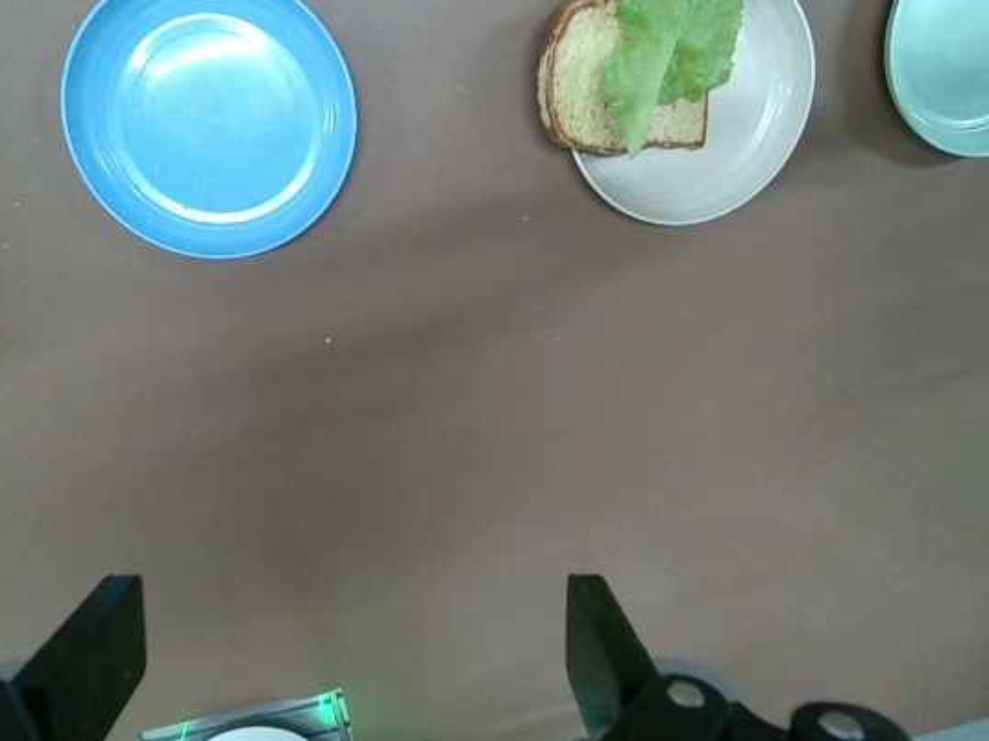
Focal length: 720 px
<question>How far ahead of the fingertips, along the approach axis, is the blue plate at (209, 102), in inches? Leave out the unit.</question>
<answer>14.1</answer>
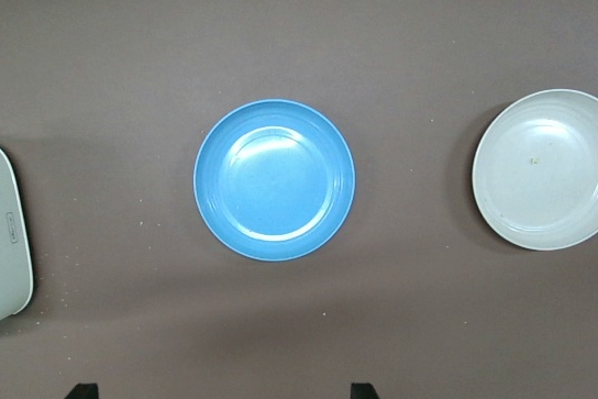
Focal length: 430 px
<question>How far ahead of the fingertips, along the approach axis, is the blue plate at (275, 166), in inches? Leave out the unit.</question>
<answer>15.2</answer>
